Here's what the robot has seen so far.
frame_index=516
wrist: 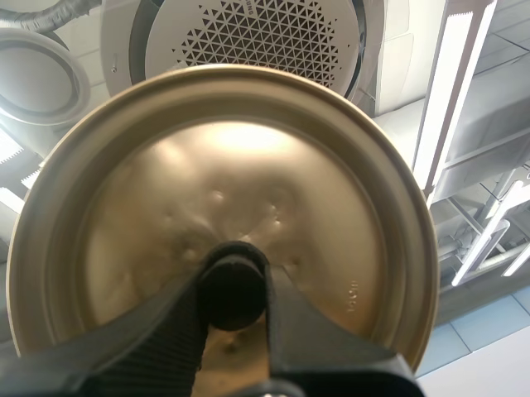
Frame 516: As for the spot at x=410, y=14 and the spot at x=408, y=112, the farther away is the spot at x=408, y=112.
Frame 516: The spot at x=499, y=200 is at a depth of 11.7 feet.
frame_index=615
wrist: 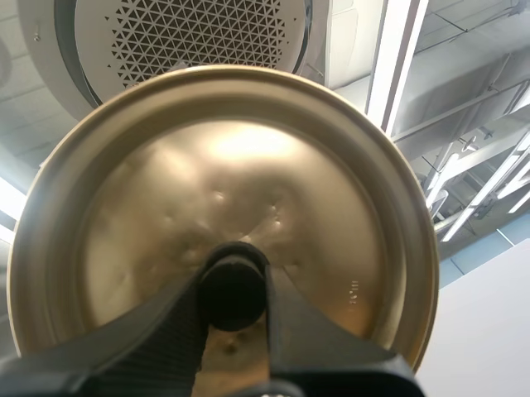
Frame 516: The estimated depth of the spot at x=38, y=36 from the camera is 3.4 feet.
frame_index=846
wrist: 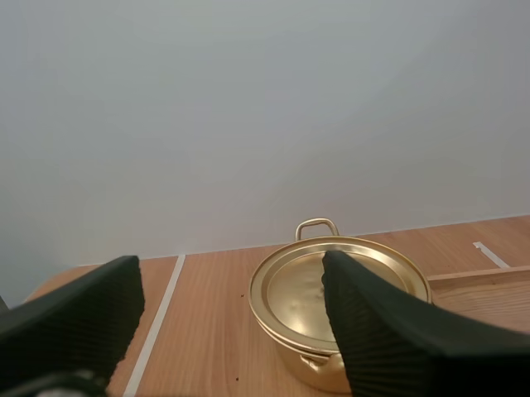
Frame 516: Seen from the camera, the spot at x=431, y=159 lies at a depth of 7.0 feet.
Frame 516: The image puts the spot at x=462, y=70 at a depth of 5.3 feet.
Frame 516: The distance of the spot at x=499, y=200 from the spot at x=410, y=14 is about 10.4 feet.
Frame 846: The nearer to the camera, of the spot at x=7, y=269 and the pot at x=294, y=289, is the pot at x=294, y=289.
